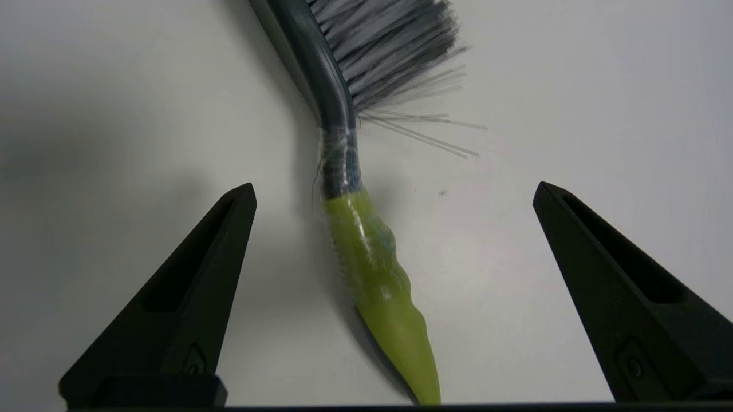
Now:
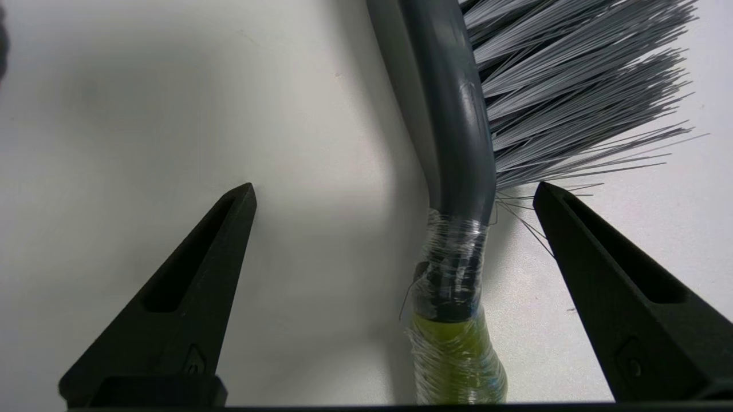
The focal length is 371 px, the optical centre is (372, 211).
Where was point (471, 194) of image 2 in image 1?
[337, 110]
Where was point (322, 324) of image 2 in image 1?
[262, 234]
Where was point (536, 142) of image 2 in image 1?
[374, 71]
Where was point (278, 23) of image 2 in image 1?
[187, 23]
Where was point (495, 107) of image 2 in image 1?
[341, 50]
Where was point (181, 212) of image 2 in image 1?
[138, 171]
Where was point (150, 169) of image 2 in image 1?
[108, 143]
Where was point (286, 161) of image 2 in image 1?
[212, 121]
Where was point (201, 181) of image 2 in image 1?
[149, 145]
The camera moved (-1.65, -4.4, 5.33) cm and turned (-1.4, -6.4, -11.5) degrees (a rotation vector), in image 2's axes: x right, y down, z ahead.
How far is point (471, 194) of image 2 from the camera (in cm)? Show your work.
Same point in image 1: (337, 110)
Lens distortion: small
Without the rotation = (337, 110) rotated by (1.4, 6.4, 11.5) degrees = (400, 100)
Parallax in y = 100 - 194 = -94 px
Pixels from centre = 100 - 211 = -111 px
Depth = (focal length * move down - pixels from centre * move ahead) / parallax = (371 * (-4.4) - (-111) * 5.33) / (-94) = (-1632.4 - (-591.63)) / (-94) = -1040.77 / (-94) = 11.1 cm
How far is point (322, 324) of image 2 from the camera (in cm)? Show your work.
Same point in image 1: (262, 234)
Lens distortion: small
Without the rotation = (262, 234) rotated by (1.4, 6.4, 11.5) degrees = (304, 207)
Parallax in y = 207 - 324 = -117 px
Pixels from centre = 207 - 211 = -4 px
Depth = (focal length * move down - pixels from centre * move ahead) / parallax = (371 * (-4.4) - (-4) * 5.33) / (-117) = (-1632.4 - (-21.32)) / (-117) = -1611.08 / (-117) = 13.8 cm
